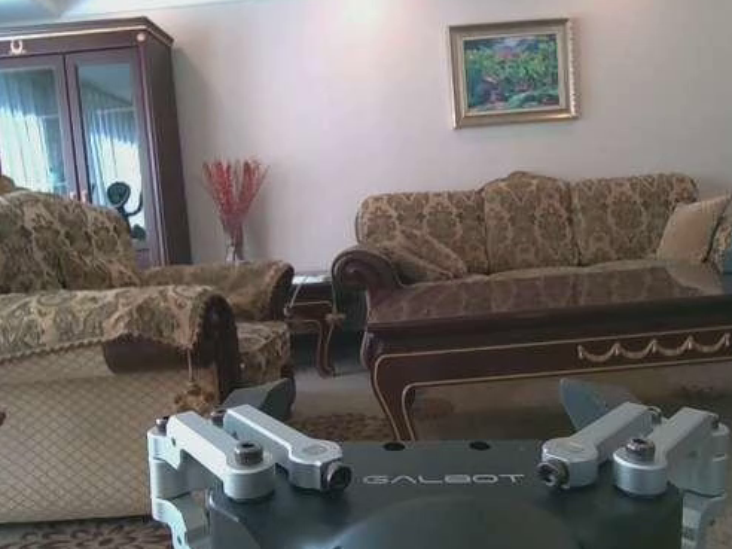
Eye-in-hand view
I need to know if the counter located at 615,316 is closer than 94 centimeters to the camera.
no

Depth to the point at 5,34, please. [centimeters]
~342.0 centimeters

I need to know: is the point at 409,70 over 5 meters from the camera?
no

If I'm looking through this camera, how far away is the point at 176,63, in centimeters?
~383.4 centimeters

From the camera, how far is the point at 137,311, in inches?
~57.8 inches

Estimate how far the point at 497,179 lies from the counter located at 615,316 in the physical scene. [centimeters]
~221.7 centimeters

